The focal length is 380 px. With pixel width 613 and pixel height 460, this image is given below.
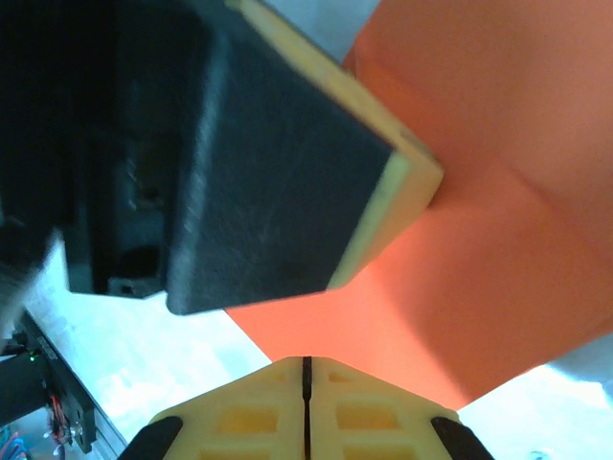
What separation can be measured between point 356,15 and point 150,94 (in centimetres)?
7.6

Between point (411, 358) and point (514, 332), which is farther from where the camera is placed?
point (411, 358)

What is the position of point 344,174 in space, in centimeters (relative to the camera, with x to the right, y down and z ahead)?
(0.6, -1.0, 6.5)

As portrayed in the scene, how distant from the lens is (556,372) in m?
0.094

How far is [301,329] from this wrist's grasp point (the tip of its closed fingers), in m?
0.055

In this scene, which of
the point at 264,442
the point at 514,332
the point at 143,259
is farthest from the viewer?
the point at 514,332

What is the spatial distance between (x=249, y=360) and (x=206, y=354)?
0.036 meters

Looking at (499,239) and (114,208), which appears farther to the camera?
(499,239)

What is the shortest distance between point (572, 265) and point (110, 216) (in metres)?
0.100

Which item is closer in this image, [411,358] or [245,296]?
[245,296]

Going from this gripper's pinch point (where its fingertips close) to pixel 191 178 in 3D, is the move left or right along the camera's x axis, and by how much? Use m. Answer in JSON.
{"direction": "left", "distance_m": 0.019}

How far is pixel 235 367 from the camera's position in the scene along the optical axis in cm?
18.5

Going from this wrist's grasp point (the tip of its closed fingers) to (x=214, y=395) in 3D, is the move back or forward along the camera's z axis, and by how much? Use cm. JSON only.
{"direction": "back", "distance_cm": 2.2}

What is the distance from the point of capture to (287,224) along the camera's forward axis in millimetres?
70

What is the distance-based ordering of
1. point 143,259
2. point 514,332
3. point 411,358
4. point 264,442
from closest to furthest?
point 264,442, point 143,259, point 514,332, point 411,358

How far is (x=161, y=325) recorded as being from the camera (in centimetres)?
22.5

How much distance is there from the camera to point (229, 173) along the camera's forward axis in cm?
6.0

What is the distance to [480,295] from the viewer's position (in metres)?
0.102

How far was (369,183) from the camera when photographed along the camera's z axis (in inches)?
2.66

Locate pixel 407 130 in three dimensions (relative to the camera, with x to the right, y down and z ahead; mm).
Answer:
(27, -27, 99)

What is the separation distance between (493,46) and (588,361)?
0.078 meters

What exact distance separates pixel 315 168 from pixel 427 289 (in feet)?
0.214

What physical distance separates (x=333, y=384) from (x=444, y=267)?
0.165 ft

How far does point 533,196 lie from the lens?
0.089 meters

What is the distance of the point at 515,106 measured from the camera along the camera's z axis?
87 mm

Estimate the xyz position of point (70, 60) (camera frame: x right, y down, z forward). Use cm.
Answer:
(-3.1, -2.3, 4.9)

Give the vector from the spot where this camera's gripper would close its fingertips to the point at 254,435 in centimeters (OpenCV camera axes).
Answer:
(-0.9, -0.4, -3.4)
